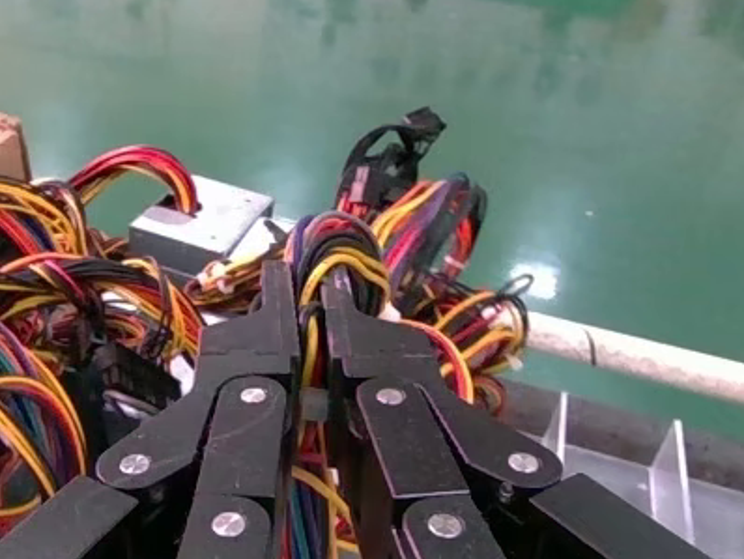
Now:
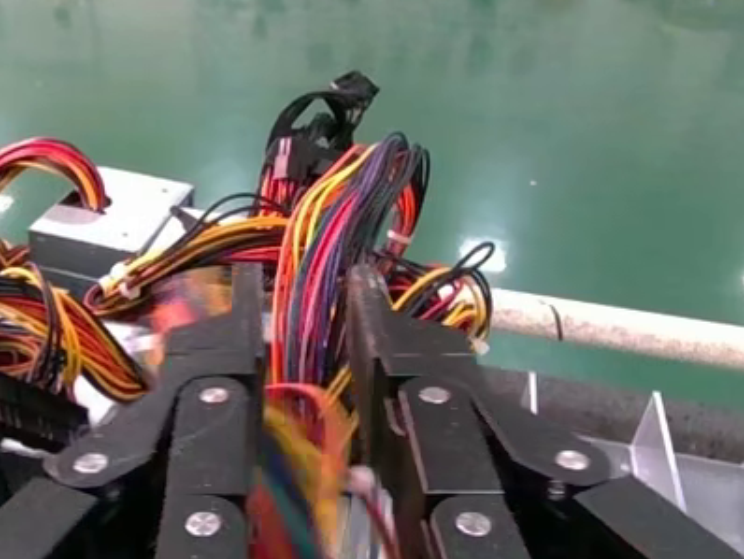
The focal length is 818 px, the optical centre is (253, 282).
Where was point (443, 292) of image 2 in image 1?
[486, 313]
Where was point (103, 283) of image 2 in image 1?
[200, 278]
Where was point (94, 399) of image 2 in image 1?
[186, 375]
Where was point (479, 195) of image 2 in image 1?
[537, 222]
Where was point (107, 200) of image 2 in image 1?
[198, 206]
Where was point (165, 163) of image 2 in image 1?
[231, 166]
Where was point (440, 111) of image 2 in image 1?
[502, 133]
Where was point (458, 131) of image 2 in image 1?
[519, 155]
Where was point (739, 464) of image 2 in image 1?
out of view
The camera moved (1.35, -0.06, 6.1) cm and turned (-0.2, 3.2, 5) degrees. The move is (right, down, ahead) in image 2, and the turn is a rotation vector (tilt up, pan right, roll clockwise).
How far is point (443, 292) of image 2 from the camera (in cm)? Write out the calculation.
Match in image 1: (486, 313)
Lens distortion: small
Without the rotation = (486, 313) rotated by (0.2, -3.2, -5) degrees = (439, 292)
Shift in x = 439 - 443 = -4 px, too small to triangulate
Depth: about 29.6 cm
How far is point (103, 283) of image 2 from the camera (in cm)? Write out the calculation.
Match in image 1: (200, 278)
Lens distortion: small
Without the rotation = (200, 278) rotated by (0.2, -3.2, -5) degrees = (154, 282)
Shift in x = 154 - 103 = 51 px
Pixels from centre = 154 - 253 = -99 px
Depth = (focal length * move right - pixels from centre * move ahead) / shift = (818 * 1.35 - (-99) * 6.1) / 51 = (1104.3 - (-603.9)) / 51 = 1708.2 / 51 = 33.5 cm
